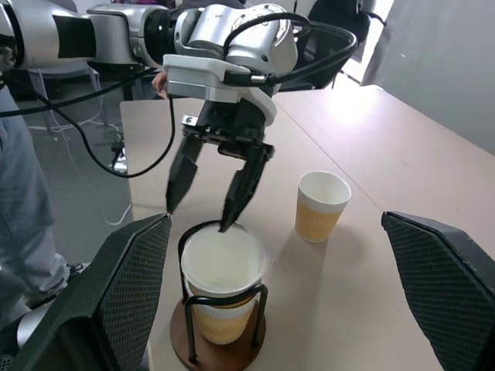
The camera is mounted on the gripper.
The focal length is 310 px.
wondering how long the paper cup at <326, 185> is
approx. 9.9 cm
